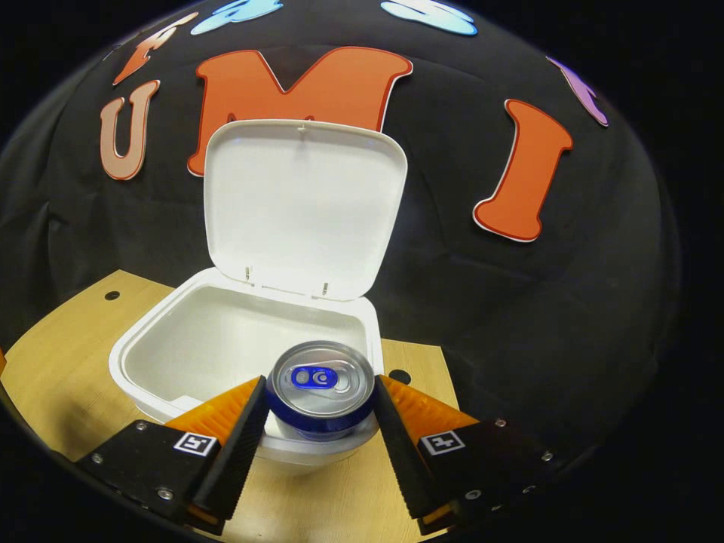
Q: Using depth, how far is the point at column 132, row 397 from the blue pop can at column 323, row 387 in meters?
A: 0.137
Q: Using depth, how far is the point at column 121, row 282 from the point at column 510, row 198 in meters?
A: 1.070
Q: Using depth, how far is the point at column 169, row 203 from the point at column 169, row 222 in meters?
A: 0.059
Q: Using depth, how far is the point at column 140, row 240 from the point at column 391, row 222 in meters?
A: 0.657
